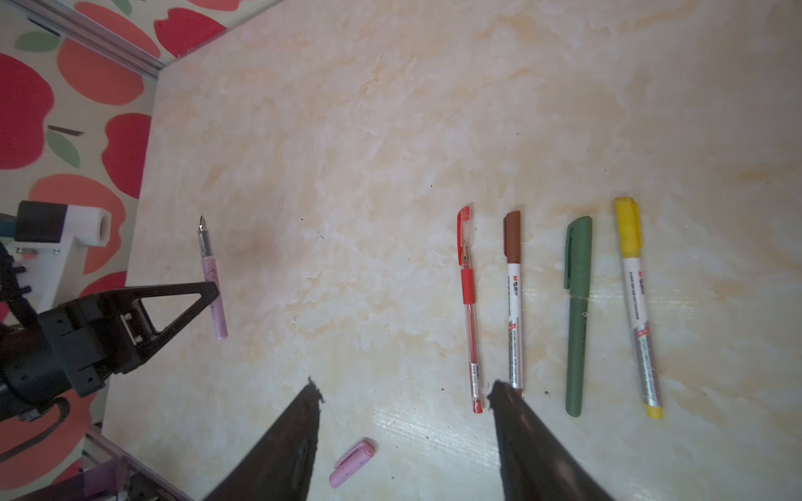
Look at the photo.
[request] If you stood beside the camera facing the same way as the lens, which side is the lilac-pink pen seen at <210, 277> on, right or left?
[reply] left
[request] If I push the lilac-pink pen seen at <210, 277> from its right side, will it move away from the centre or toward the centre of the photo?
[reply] away from the centre
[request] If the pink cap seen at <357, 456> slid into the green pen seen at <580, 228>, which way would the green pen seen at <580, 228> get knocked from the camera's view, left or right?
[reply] right
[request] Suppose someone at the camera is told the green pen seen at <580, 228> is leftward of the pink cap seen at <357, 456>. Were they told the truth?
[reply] no
